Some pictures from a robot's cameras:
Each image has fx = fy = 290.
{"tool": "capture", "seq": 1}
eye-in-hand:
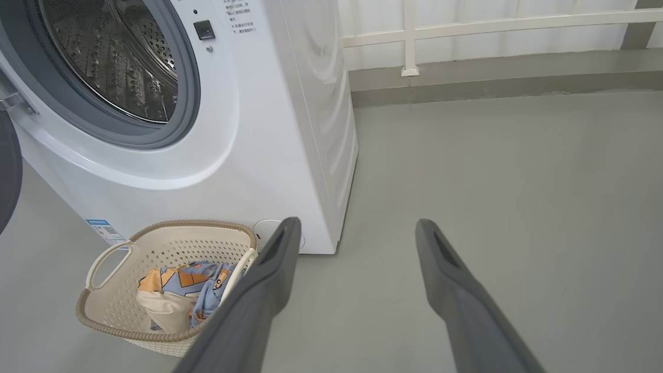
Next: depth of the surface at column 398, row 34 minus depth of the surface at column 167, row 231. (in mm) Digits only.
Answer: 436
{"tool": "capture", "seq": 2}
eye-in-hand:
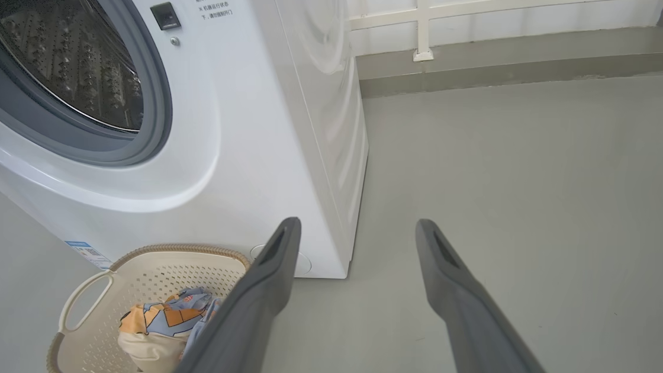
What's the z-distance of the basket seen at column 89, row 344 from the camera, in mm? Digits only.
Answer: 453
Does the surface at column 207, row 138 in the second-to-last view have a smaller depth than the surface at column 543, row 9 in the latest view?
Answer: yes
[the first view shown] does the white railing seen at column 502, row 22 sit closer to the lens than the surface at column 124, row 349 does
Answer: no
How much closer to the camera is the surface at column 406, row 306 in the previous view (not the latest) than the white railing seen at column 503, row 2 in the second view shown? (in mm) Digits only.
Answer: 359
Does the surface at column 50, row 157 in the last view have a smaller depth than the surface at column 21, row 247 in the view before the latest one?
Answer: yes
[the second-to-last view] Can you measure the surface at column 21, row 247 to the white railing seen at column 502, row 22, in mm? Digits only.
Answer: 1659
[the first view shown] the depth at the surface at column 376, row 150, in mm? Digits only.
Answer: 892
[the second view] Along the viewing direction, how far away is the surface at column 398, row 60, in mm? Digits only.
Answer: 1040
